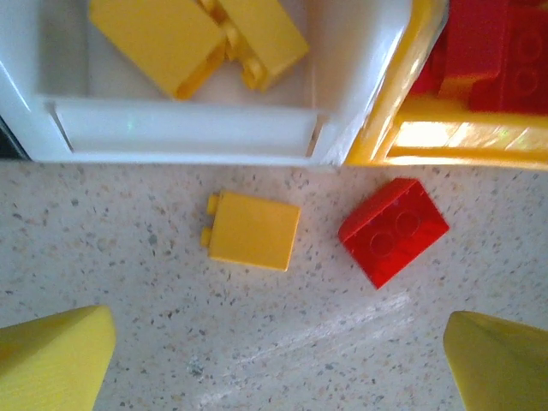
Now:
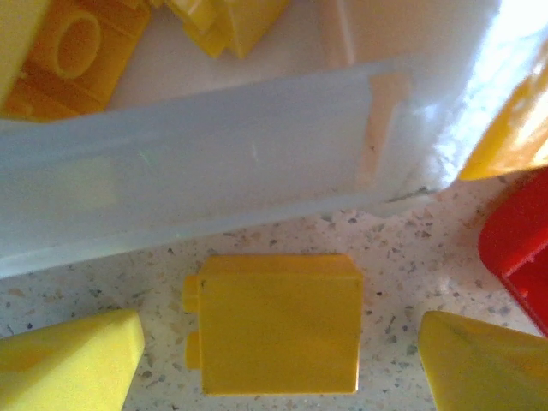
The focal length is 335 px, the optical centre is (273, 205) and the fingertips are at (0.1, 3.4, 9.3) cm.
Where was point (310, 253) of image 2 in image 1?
[274, 199]
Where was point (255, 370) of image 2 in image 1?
[239, 247]
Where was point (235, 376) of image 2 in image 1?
[228, 249]
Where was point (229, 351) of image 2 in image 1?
[227, 234]
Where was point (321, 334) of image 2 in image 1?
[275, 233]
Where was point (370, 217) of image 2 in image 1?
[309, 187]
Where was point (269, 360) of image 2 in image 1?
[247, 243]
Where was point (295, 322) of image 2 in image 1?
[264, 225]
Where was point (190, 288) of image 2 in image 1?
[213, 199]
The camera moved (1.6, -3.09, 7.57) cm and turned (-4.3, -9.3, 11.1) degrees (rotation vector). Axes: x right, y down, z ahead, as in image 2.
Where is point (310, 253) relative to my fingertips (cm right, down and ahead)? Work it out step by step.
Match in image 1: (274, 199)
Lens distortion: small
Corrected for the turn = (274, 199) rotated by (4.3, 9.3, -11.1) degrees = (325, 168)
Disparity in y = 168 - 253 = -85 px
Pixels from centre = 168 - 205 = -37 px
Depth = (focal length * move down - pixels from centre * move ahead) / disparity = (335 * (-3.09) - (-37) * 7.57) / (-85) = (-1035.15 - (-280.09)) / (-85) = -755.06 / (-85) = 8.9 cm
Right of the camera = (x - centre x) * depth / focal length = (310 - 273) * 8.9 / 335 = 1.0 cm
Down from the camera = (y - centre y) * depth / focal length = (253 - 205) * 8.9 / 335 = 1.3 cm
From the fingertips = (right, down, depth) - fingertips = (1.0, 1.3, 8.9) - (0.1, 3.4, 9.3) = (0.9, -2.1, -0.4) cm
Between the fingers? no
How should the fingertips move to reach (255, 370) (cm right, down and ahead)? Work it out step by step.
Match in image 1: (239, 247)
Lens distortion: small
Corrected for the turn = (239, 247) rotated by (4.3, 9.3, -11.1) degrees = (299, 222)
Disparity in y = 222 - 370 = -148 px
Pixels from centre = 222 - 205 = 17 px
Depth = (focal length * move down - pixels from centre * move ahead) / disparity = (335 * (-3.09) - 17 * 7.57) / (-148) = (-1035.15 - 128.69) / (-148) = -1163.84 / (-148) = 7.9 cm
Right of the camera = (x - centre x) * depth / focal length = (255 - 273) * 7.9 / 335 = -0.4 cm
Down from the camera = (y - centre y) * depth / focal length = (370 - 205) * 7.9 / 335 = 3.9 cm
From the fingertips = (right, down, depth) - fingertips = (-0.4, 3.9, 7.9) - (0.1, 3.4, 9.3) = (-0.5, 0.5, -1.4) cm
Between the fingers? yes
